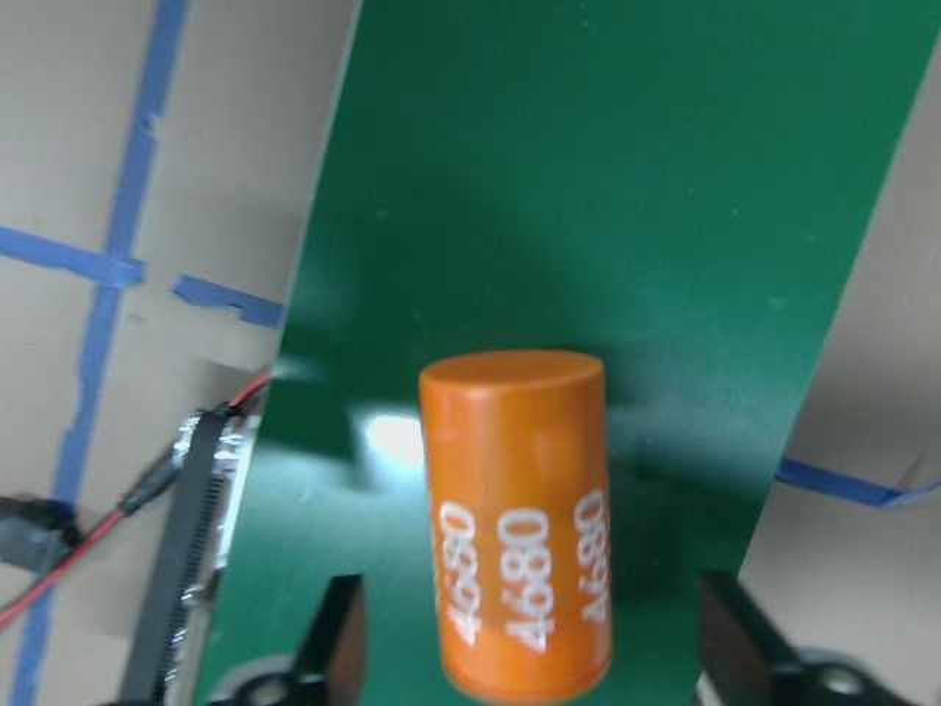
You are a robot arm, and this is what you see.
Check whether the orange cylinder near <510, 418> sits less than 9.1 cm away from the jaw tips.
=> yes
